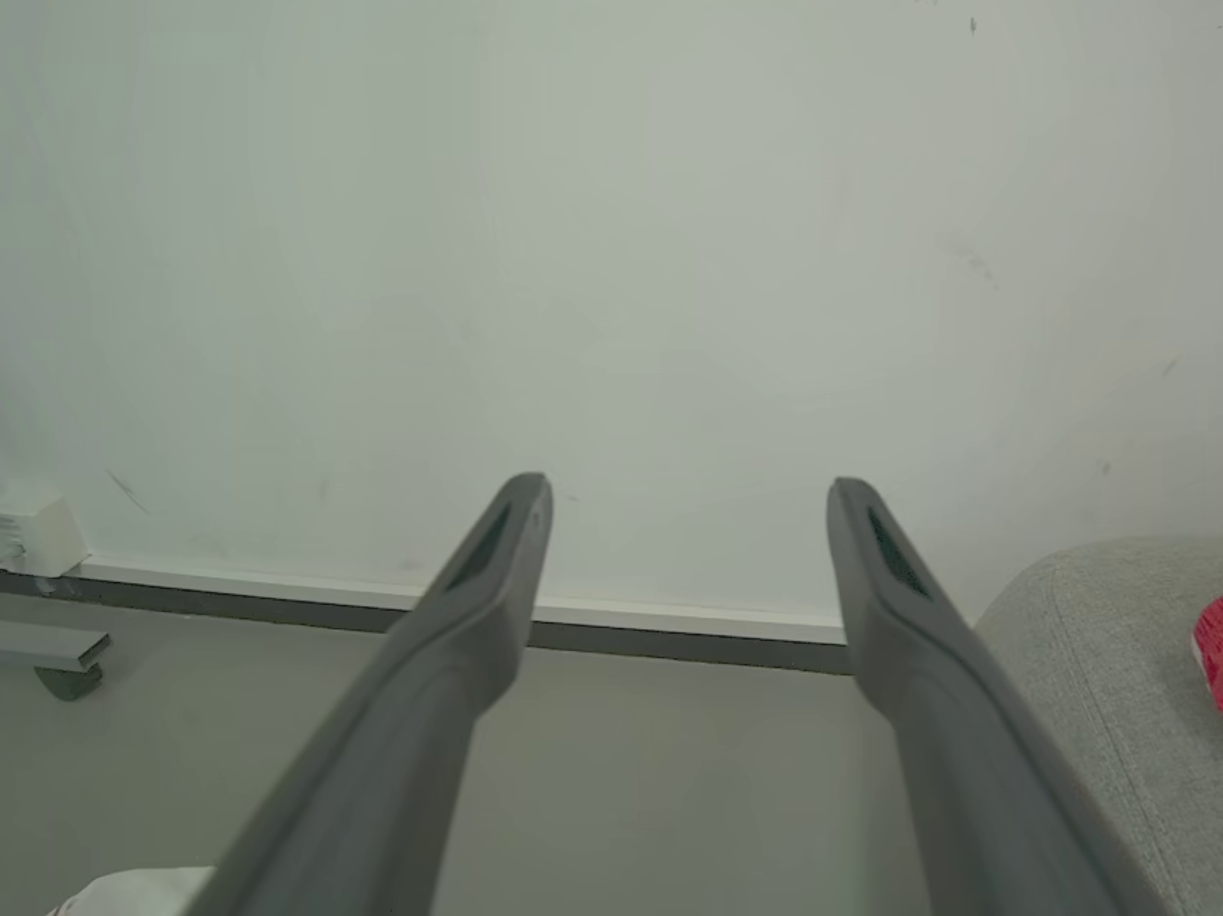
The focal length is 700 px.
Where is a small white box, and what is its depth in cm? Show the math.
Pixel: (30, 529)
Edges: (13, 486), (54, 576)
Size in pixels = sqrt((54 - 13)^2 + (576 - 486)^2) = 99 px
Physical size ≈ 12.0 cm
Distance from the camera = focal length * physical size / size in pixels = 700 * 12.0 / 99 = 84.8 cm
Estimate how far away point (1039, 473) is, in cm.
61.1
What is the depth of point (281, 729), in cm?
71.3
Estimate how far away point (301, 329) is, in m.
0.66
